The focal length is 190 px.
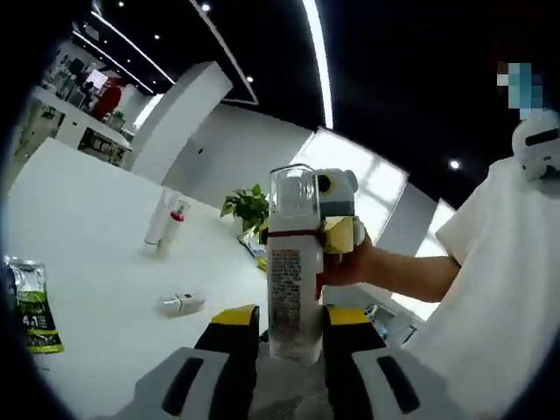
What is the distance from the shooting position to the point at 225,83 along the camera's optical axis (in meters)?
2.393

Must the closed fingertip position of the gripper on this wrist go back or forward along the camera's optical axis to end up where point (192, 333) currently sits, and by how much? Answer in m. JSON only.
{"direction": "forward", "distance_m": 0.139}

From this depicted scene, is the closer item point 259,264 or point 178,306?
point 178,306

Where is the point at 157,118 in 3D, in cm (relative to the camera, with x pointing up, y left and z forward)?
(154.1, 196.9, 195.5)

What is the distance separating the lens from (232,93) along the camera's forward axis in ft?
9.554

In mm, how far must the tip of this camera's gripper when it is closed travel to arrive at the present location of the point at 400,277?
228

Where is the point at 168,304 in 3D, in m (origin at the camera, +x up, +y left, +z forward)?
(-0.160, 0.230, 0.274)

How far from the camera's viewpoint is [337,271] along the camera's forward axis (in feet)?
0.773

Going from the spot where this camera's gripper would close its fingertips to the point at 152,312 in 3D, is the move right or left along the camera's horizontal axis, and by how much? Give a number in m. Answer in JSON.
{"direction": "left", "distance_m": 0.242}

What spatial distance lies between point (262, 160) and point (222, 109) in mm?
1631

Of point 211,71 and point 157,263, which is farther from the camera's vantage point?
point 211,71

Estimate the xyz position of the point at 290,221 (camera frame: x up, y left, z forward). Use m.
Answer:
(-0.001, -0.001, 0.098)

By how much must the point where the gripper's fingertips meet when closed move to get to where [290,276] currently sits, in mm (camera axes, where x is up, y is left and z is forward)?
(21, -4, -31)

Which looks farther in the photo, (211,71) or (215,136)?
(215,136)

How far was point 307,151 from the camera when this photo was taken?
2701 millimetres

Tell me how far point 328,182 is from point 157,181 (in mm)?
3165

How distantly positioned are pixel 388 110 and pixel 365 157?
88.4cm

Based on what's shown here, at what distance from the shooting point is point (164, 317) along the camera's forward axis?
25.0 centimetres

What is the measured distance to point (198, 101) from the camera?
7.320 ft

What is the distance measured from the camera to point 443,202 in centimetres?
217.0

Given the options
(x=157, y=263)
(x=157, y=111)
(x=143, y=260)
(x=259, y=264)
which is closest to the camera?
(x=143, y=260)

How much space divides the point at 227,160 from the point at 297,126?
1.309 metres

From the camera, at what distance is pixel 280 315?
0.310 ft

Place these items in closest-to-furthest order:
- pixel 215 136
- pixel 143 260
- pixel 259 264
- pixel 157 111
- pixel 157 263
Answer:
1. pixel 143 260
2. pixel 157 263
3. pixel 259 264
4. pixel 157 111
5. pixel 215 136

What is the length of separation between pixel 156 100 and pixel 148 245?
5.606 meters

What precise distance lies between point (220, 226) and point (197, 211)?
0.633 ft

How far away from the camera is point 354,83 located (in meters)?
1.679
